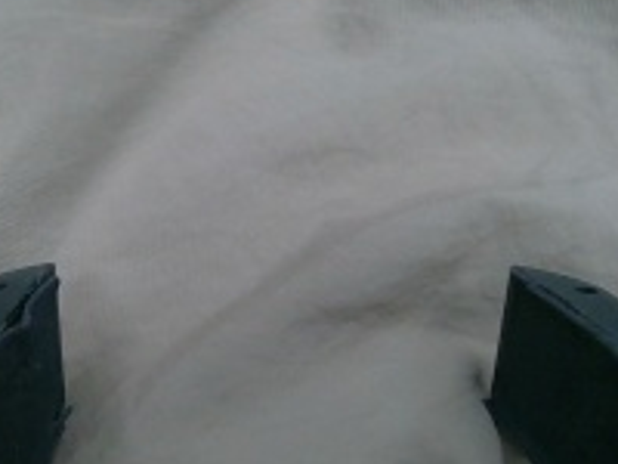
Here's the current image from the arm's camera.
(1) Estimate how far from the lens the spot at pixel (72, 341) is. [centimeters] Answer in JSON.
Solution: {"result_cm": 9.4}
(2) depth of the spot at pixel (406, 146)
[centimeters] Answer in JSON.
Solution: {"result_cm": 12.9}
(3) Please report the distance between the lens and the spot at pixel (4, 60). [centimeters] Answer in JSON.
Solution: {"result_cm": 12.7}
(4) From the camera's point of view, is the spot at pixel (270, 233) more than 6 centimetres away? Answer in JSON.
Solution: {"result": true}
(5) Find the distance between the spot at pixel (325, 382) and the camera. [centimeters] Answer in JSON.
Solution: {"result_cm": 9.9}
